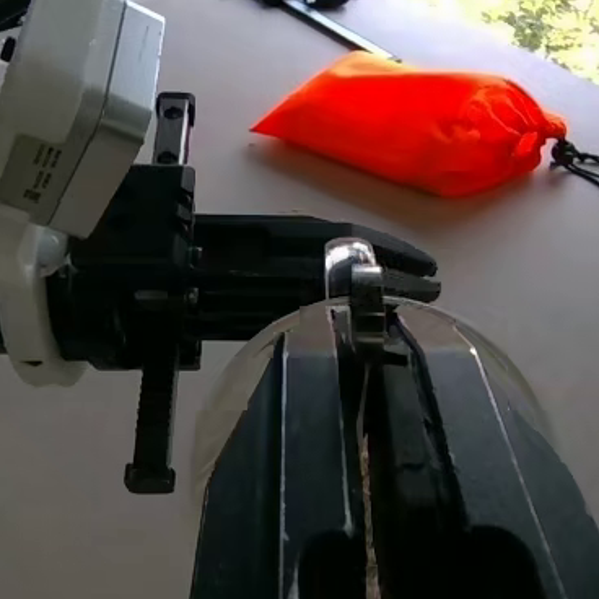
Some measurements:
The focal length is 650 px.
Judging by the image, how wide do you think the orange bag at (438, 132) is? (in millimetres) Roughly 77 mm.
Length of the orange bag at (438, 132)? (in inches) Best guess, 7 in.
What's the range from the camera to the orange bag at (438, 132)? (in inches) I'd say 17 in.
